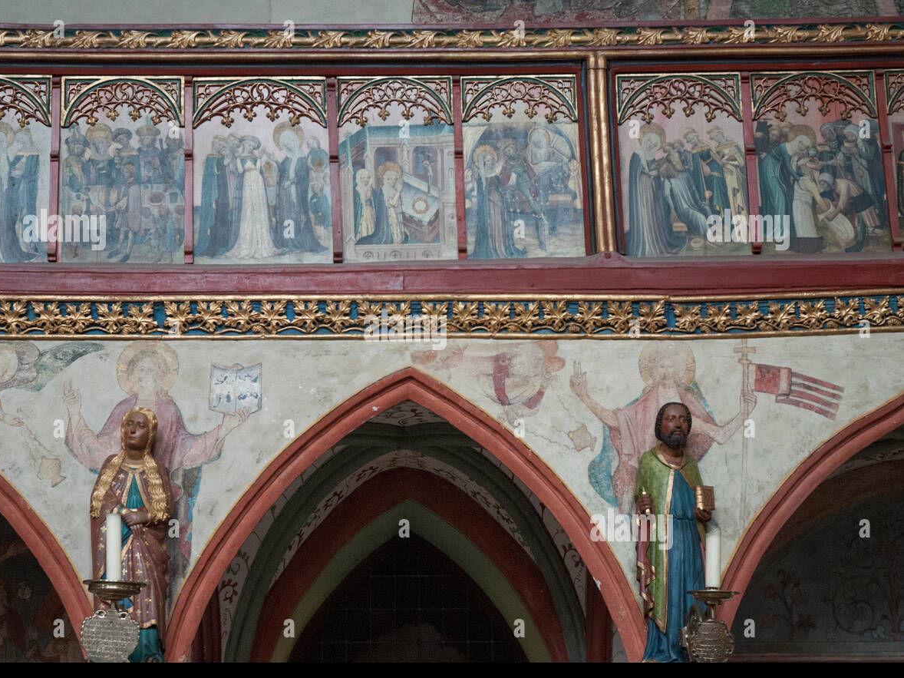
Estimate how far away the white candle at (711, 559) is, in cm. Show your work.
Edges: (712, 522), (712, 588)
Real size ≈ 39.2 cm
Size in the image = 588 - 522 = 66 px
Focal length ≈ 1460 px
Distance from the camera = focal length · real size / size in the image = 1460 · 39.2 / 66 = 867.2 cm
